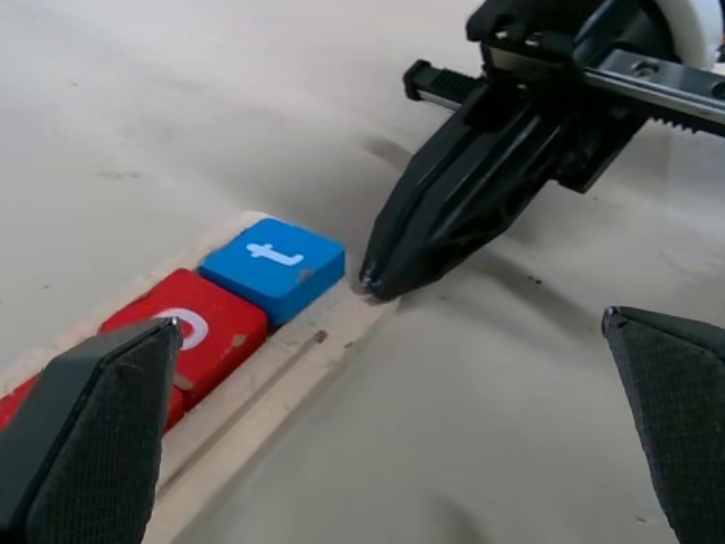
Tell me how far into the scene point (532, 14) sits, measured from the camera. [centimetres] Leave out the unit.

17.1

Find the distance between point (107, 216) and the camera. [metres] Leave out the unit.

0.196

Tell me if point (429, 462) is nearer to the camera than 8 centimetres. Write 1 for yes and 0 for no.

0

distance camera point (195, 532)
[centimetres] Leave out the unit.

12.0

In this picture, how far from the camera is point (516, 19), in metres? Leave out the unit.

0.172

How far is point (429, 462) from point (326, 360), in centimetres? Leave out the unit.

3.7

